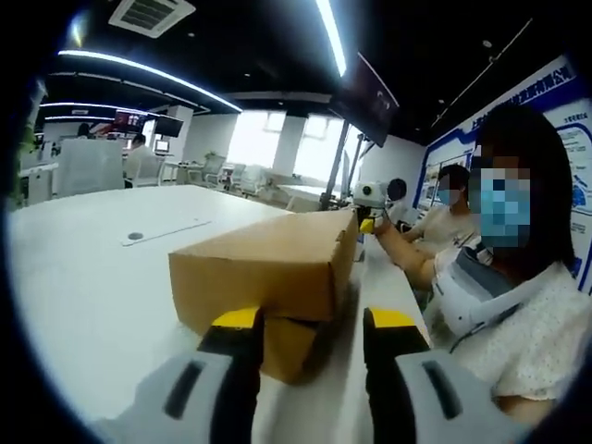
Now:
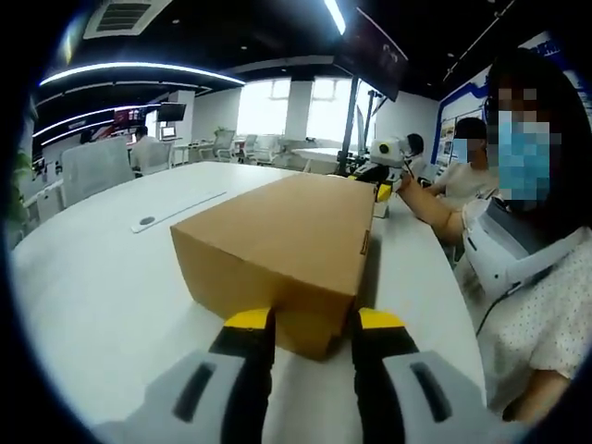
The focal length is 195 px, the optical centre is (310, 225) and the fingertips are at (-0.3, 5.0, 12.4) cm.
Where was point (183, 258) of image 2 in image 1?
[175, 280]
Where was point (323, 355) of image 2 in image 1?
[298, 379]
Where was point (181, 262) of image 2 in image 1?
[173, 283]
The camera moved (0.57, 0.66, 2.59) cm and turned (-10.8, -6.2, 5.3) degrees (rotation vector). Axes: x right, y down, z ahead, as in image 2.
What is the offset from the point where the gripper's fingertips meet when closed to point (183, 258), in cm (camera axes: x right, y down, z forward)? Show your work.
Match in image 1: (175, 280)
Lens distortion: too large to triangulate
Estimated depth ≈ 14.1 cm
Right of the camera ≈ -10.9 cm
Down from the camera ≈ 2.9 cm
From the fingertips = (right, down, depth) - fingertips = (-10.9, 2.9, 14.1) - (-0.3, 5.0, 12.4) = (-10.6, -2.1, 1.7) cm
If I closed now, would that point be between the fingertips? no
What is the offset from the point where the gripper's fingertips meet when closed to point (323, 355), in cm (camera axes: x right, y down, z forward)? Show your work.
Match in image 1: (298, 379)
Lens distortion: too large to triangulate
Estimated depth ≈ 13.1 cm
Right of the camera ≈ 1.1 cm
Down from the camera ≈ 10.5 cm
From the fingertips = (right, down, depth) - fingertips = (1.1, 10.5, 13.1) - (-0.3, 5.0, 12.4) = (1.4, 5.5, 0.7) cm
If I closed now, would that point be between the fingertips? no
